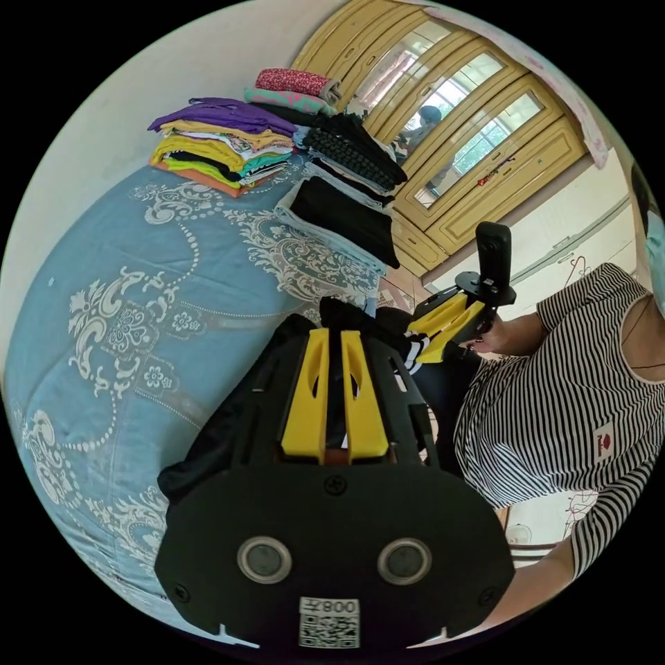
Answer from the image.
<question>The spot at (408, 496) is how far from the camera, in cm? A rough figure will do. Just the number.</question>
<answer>4</answer>
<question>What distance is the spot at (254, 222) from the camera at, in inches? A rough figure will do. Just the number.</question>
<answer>20</answer>
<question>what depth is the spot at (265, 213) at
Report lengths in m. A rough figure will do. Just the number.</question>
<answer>0.56</answer>
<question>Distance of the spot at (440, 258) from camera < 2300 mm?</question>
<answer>Yes.</answer>
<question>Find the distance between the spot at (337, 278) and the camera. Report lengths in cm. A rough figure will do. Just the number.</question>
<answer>59</answer>
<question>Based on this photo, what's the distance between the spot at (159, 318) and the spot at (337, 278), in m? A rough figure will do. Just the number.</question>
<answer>0.50</answer>
